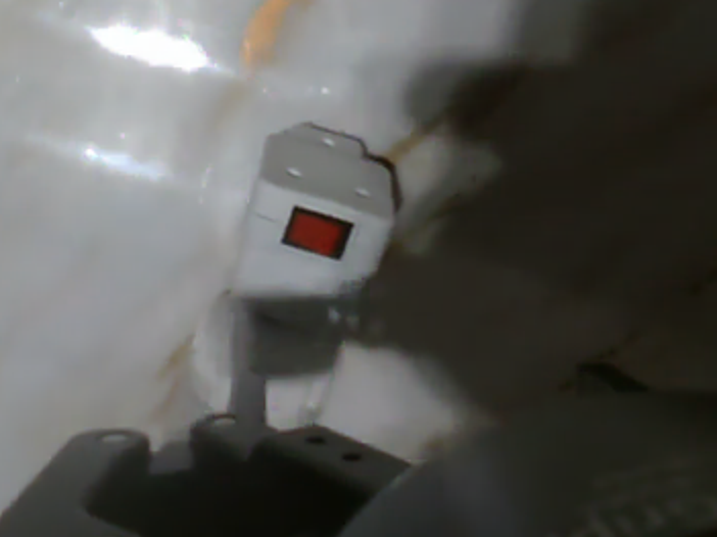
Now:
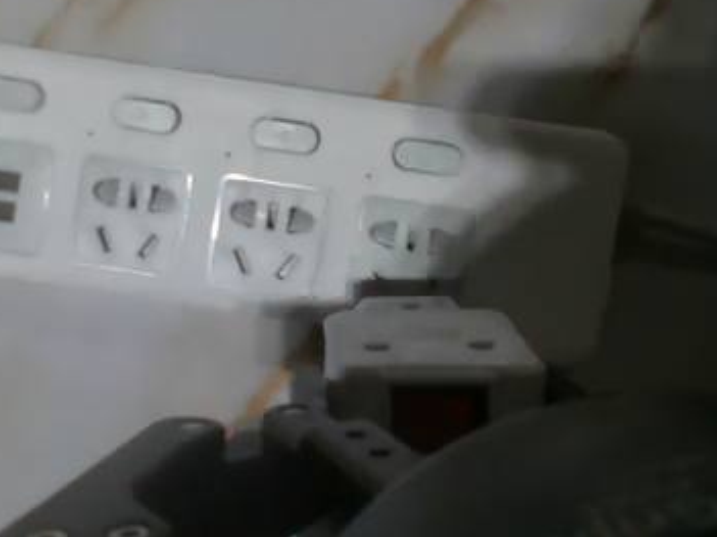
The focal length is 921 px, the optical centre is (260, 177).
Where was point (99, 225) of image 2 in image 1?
out of view
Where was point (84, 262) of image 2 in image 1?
out of view
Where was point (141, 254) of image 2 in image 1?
out of view
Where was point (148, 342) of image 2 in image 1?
out of view
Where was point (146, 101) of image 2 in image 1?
out of view
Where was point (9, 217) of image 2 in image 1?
out of view
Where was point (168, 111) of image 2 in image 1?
out of view
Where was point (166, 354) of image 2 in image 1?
out of view
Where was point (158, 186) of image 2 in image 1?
out of view
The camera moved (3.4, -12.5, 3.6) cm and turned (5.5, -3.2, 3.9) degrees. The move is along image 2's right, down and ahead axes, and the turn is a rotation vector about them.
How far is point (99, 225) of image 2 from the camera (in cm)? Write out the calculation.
Match in image 1: out of view, so can't triangulate
Depth by eye ≈ 27.5 cm
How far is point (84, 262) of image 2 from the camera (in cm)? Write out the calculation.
Match in image 1: out of view, so can't triangulate
Depth by eye ≈ 27.6 cm
